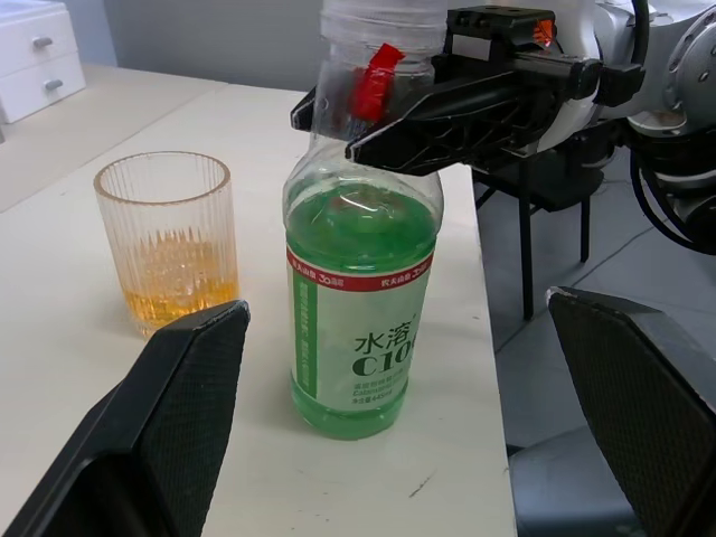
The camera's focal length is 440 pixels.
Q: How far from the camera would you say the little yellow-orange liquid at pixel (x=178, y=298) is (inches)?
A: Depth: 9.5 in.
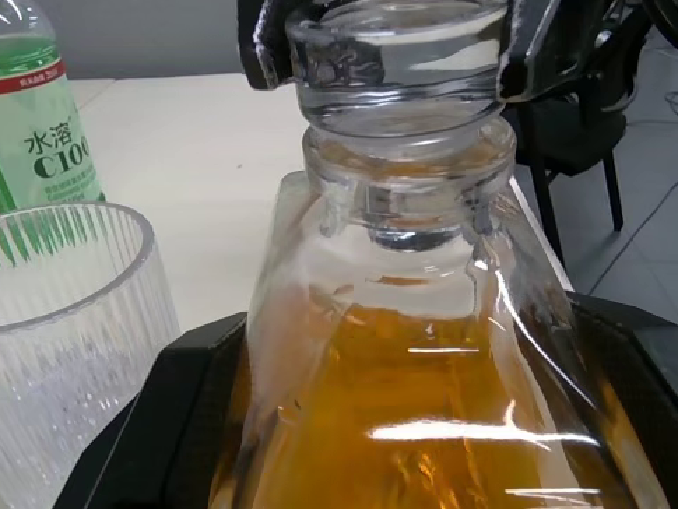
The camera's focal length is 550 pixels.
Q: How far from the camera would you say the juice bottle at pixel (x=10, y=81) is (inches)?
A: Depth: 10.9 in.
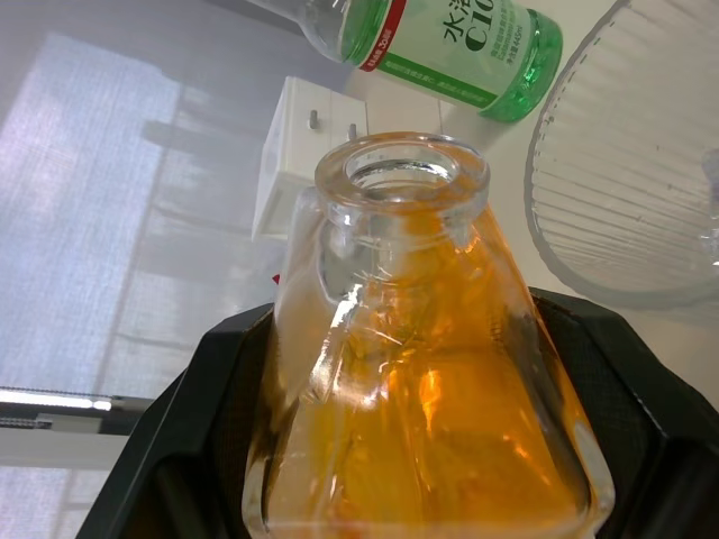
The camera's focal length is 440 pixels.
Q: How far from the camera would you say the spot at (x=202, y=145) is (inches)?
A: Depth: 33.4 in.
